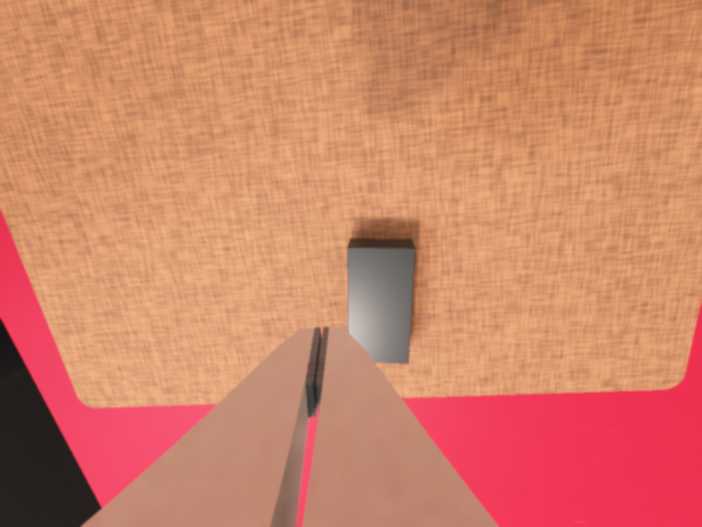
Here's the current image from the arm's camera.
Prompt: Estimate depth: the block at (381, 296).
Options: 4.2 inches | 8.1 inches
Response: 8.1 inches

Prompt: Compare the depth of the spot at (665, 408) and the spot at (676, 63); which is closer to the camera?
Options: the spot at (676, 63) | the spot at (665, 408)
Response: the spot at (676, 63)

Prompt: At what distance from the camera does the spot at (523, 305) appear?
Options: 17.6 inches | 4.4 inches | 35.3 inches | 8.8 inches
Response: 8.8 inches

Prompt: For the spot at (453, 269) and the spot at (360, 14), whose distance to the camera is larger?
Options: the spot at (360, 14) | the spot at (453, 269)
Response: the spot at (453, 269)

